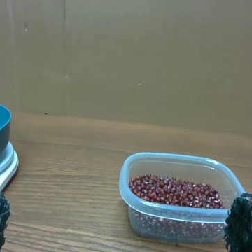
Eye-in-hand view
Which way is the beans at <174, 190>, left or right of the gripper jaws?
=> Right.
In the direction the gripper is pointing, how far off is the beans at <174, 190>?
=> Roughly 186 millimetres.
